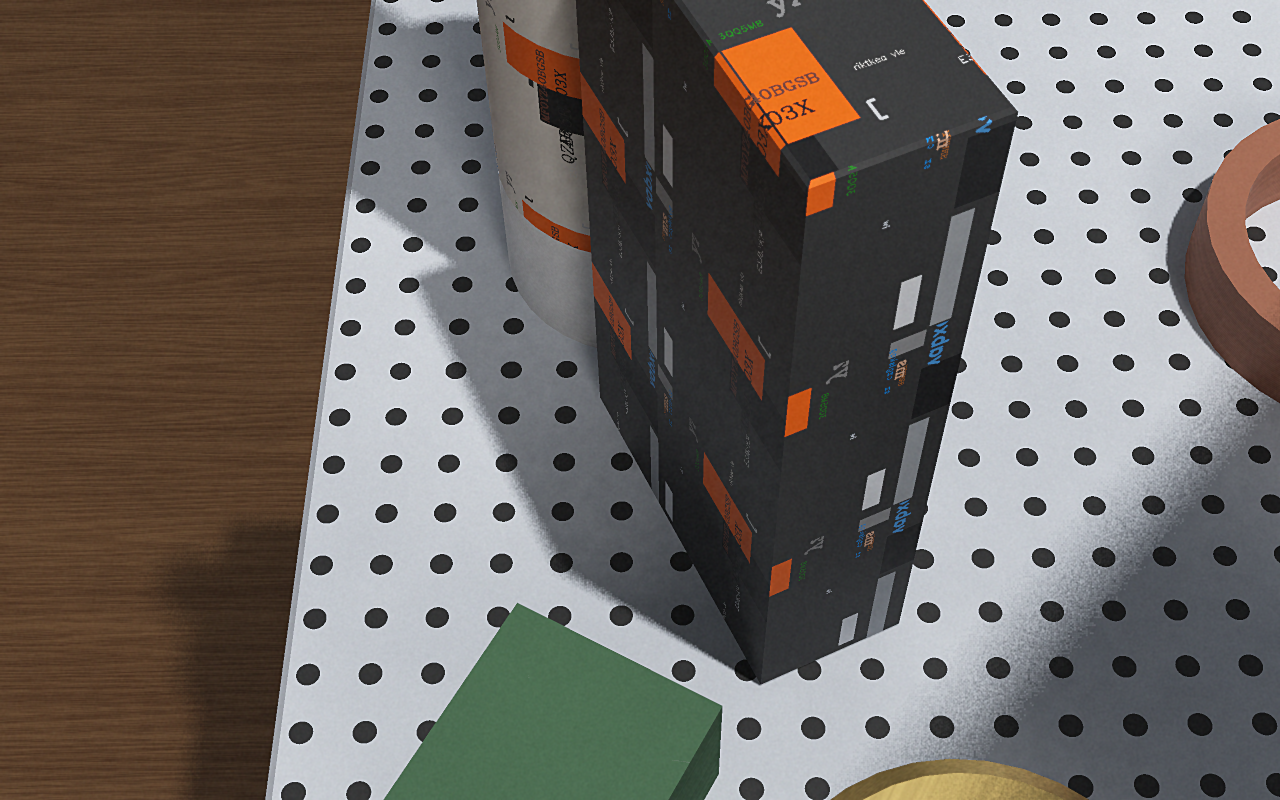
Question: What's the camera depth reading for the box located at (787, 287)? I need it in mm. Roughly is fine. Leave out the unit.
Answer: 281

Question: Estimate the camera's range to the spot at pixel (847, 359). I need it in mm. Roughly is fine. Leave out the unit.
Answer: 301

Question: From this vantage point, how far off is the spot at pixel (608, 605)? I need it in mm. Roughly is fine. Leave out the unit.
Answer: 411

Question: Which is closer to the camera if you compare the spot at pixel (849, 336) and the spot at pixel (35, 373)?
Answer: spot at pixel (849, 336)

